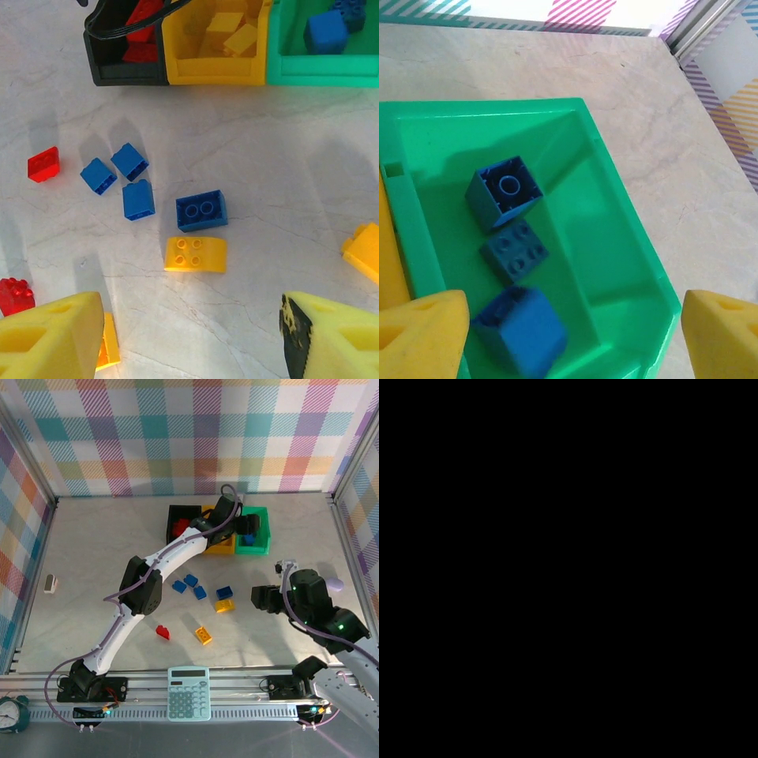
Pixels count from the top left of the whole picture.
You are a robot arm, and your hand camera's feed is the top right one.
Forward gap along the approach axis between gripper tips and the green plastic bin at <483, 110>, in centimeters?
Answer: roughly 9.6 cm
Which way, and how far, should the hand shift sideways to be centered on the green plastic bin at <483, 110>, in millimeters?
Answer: left: 47 mm
